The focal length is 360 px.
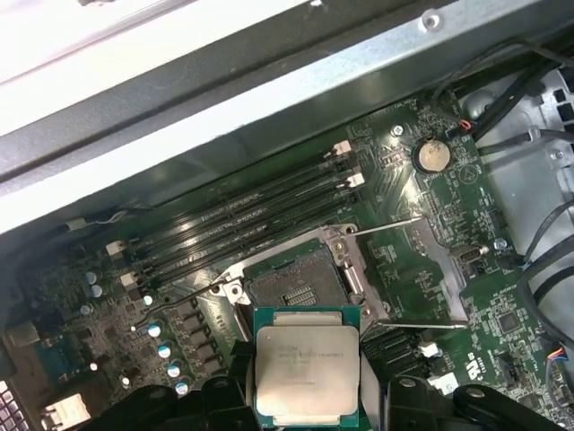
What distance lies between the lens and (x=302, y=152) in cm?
22.6

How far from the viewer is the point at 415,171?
0.23 meters

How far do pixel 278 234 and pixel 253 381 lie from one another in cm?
10.4

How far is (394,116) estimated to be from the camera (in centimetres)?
22.7

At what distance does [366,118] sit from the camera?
0.23 metres

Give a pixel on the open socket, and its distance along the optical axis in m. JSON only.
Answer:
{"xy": [300, 286], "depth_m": 0.230}

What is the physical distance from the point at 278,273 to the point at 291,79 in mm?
164

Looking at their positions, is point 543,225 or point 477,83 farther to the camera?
point 477,83

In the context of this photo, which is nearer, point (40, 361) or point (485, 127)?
point (40, 361)

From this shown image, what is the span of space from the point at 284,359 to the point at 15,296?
0.15 m

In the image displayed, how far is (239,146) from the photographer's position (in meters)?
0.16

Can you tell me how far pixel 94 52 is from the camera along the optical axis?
0.25 meters

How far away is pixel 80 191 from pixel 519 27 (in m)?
0.20

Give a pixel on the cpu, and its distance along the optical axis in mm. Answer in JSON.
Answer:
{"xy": [307, 363], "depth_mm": 142}

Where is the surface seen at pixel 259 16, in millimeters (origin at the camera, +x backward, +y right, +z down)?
(-76, -6, -44)

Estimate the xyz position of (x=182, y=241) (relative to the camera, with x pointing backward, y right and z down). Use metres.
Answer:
(-0.228, -0.067, 0.014)

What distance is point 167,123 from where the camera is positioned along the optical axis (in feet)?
0.25

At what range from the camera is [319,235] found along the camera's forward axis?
229mm

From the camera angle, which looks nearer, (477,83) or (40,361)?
(40,361)
